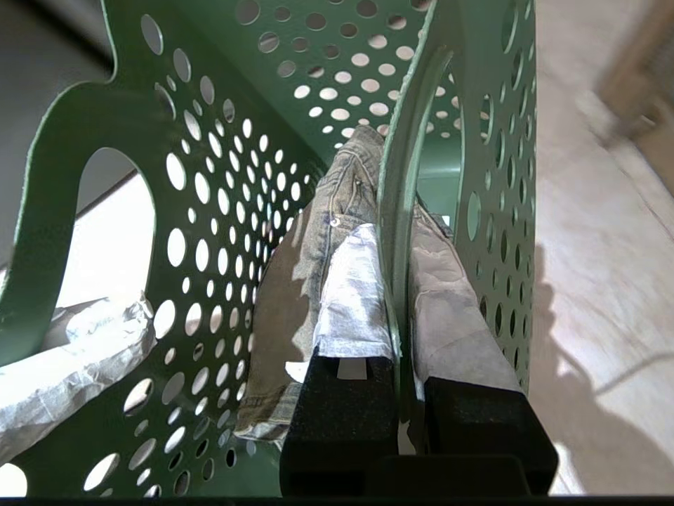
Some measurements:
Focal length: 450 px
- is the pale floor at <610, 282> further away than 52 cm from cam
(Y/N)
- Y
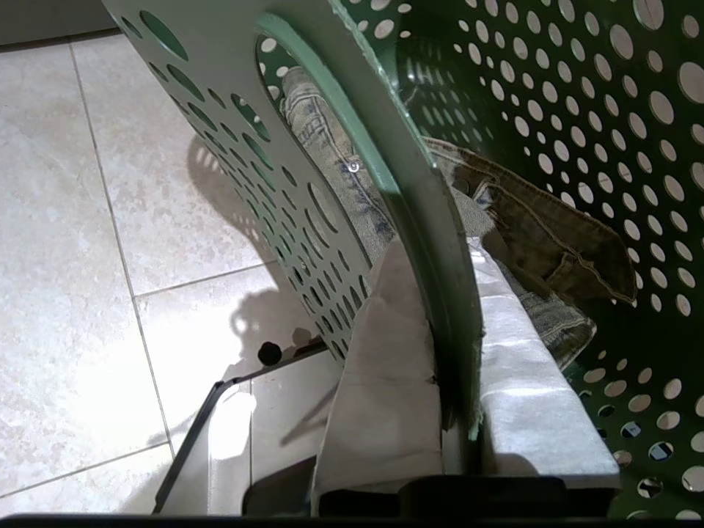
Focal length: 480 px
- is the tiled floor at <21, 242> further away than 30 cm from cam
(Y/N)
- Y
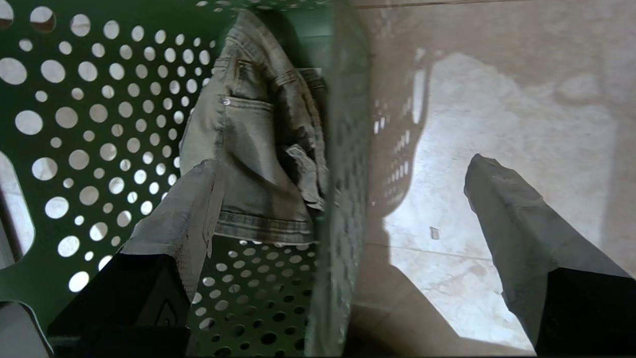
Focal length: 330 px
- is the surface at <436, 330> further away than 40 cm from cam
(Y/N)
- Y
